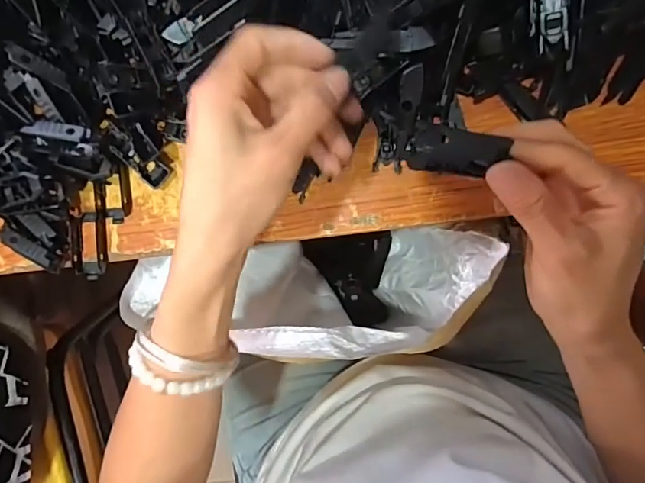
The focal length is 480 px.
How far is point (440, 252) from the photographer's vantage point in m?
0.459

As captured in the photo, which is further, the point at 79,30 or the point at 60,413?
the point at 60,413

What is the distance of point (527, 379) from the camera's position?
45.5cm

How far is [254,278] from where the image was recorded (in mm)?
490

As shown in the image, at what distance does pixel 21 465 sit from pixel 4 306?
0.168m

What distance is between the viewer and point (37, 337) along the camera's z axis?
1.757ft

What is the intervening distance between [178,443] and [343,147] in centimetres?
20.0

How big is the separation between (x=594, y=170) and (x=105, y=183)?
0.321 meters

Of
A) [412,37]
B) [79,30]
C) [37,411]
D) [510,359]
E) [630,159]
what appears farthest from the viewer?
[37,411]

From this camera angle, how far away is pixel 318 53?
241 mm

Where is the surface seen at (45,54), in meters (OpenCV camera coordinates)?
(-0.196, -0.132, 0.336)

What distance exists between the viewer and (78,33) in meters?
0.317

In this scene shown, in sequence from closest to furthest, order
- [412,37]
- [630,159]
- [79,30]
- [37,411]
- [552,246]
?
[552,246], [412,37], [79,30], [630,159], [37,411]

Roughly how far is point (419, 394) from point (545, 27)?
0.254 meters

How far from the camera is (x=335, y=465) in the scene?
0.295 meters

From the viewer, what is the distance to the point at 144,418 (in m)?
0.278

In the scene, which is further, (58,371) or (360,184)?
(58,371)

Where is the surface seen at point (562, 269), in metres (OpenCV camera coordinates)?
(0.113, 0.014, 0.231)

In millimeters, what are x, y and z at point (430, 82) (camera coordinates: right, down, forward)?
(71, -104, 319)

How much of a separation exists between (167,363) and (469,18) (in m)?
0.275

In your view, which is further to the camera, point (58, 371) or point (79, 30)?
point (58, 371)

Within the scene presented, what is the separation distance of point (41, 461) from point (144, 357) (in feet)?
1.414

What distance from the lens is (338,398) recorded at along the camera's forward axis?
1.218 ft
